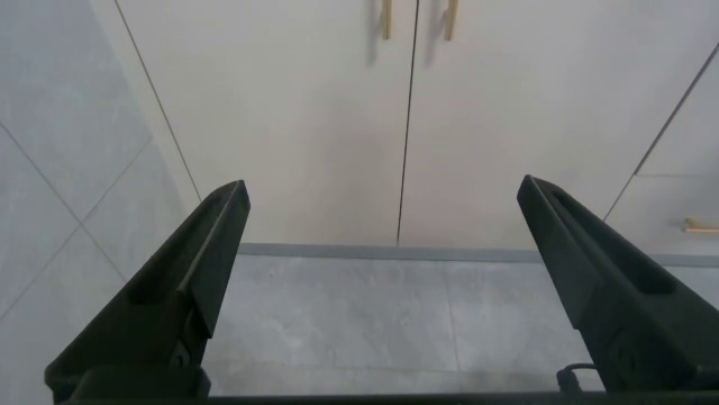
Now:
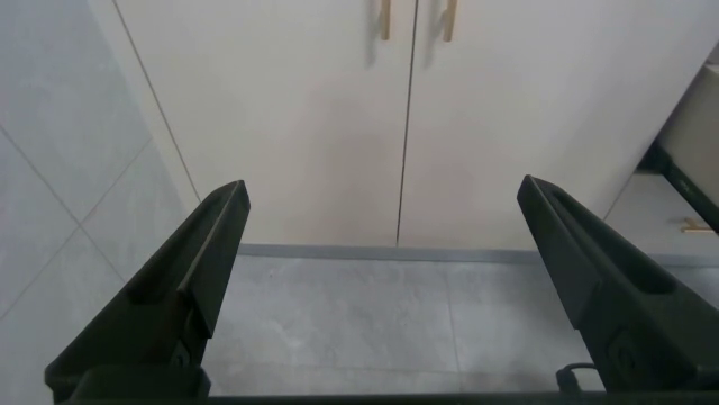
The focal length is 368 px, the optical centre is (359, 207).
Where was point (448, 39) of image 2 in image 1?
[449, 39]
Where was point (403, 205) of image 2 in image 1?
[404, 204]
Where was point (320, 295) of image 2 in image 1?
[321, 294]
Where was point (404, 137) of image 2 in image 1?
[405, 137]
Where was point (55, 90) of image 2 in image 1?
[55, 89]
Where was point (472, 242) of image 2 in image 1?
[472, 242]
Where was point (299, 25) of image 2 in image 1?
[300, 24]
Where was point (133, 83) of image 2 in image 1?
[133, 83]
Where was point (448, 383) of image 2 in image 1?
[448, 382]
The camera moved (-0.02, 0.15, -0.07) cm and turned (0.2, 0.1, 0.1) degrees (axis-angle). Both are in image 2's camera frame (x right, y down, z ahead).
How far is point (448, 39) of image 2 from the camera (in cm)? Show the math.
In image 1: (449, 39)
Lens distortion: small
Without the rotation = (449, 39) rotated by (-0.2, -0.1, -0.1) degrees = (448, 40)
Shift in y = 40 - 39 = 1 px, too small to triangulate
Estimated depth ≈ 46.7 cm
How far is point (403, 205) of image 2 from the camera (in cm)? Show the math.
In image 1: (404, 204)
Lens distortion: small
Without the rotation = (404, 204) rotated by (-0.2, -0.1, -0.1) degrees = (403, 205)
Shift in x = 403 - 403 = 0 px, too small to triangulate
Estimated depth ≈ 70.5 cm
